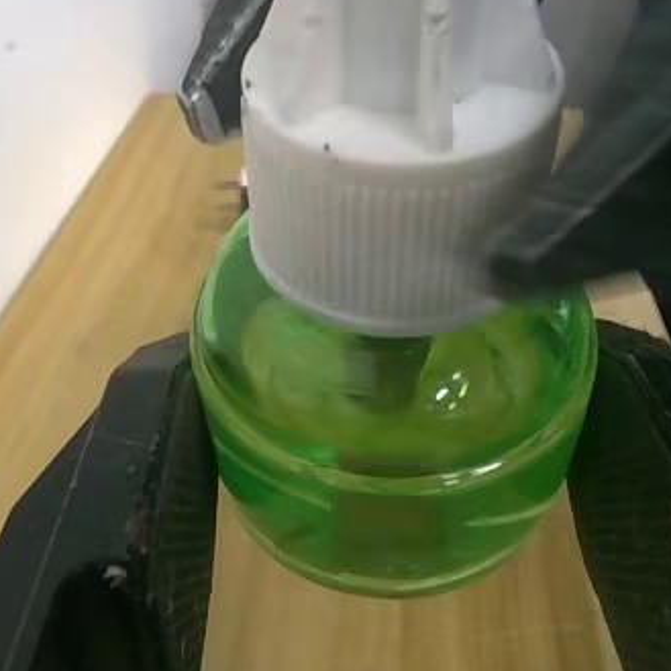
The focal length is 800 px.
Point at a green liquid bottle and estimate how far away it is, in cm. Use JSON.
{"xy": [392, 463], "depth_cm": 7.1}
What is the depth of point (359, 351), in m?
0.069
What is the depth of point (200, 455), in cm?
7.9
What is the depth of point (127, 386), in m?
0.077
